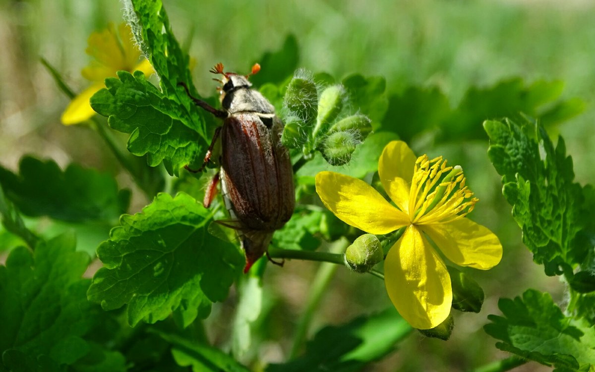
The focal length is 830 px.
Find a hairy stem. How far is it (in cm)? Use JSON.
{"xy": [318, 293], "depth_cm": 15.2}
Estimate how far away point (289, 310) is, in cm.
20.2
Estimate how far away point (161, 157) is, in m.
0.106
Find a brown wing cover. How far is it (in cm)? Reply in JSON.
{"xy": [257, 172], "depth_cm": 10.6}
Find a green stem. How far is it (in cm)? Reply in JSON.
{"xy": [103, 134], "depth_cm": 13.8}
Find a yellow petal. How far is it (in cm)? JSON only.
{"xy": [417, 281], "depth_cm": 10.6}
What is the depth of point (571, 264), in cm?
11.4
